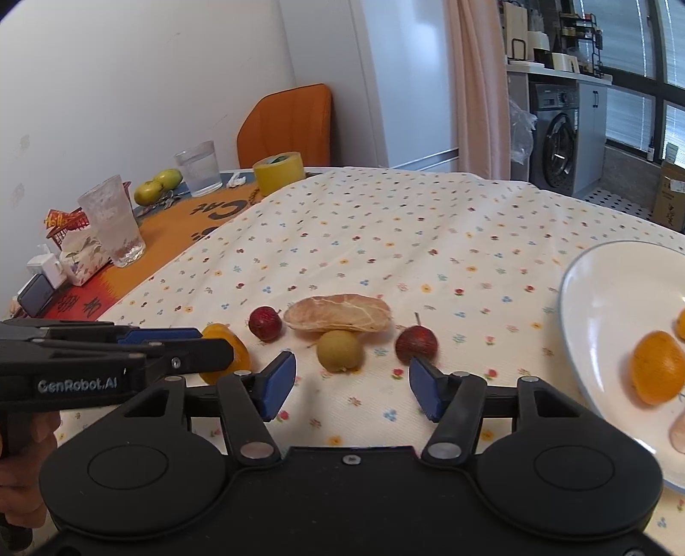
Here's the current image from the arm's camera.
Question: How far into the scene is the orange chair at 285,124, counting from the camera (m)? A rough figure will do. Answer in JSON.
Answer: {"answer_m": 1.05}

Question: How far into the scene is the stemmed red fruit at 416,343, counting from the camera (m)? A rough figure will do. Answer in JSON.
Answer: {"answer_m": 0.18}

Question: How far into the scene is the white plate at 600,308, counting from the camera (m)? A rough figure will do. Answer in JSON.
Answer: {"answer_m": 0.17}

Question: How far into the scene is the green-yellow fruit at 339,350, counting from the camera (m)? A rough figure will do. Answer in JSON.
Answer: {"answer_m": 0.18}

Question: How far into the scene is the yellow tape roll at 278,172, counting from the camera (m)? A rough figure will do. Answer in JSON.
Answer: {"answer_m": 0.46}

